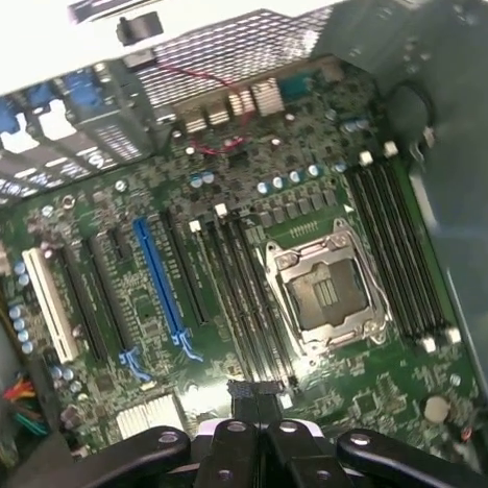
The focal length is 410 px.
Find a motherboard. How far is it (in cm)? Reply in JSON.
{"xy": [260, 252], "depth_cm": 31.7}
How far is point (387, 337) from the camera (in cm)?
32.1
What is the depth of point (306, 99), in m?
0.320
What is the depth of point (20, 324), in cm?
30.3
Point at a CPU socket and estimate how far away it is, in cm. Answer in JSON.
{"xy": [322, 282], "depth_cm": 31.8}
